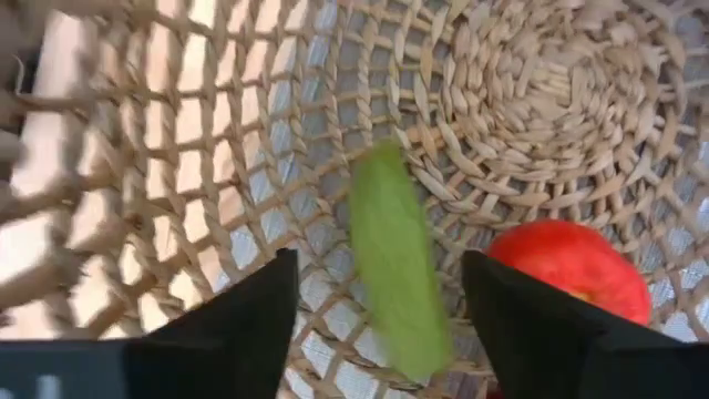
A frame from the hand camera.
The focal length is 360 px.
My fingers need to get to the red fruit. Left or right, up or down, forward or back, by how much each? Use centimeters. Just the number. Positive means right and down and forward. (9.0, 3.2, 4.7)
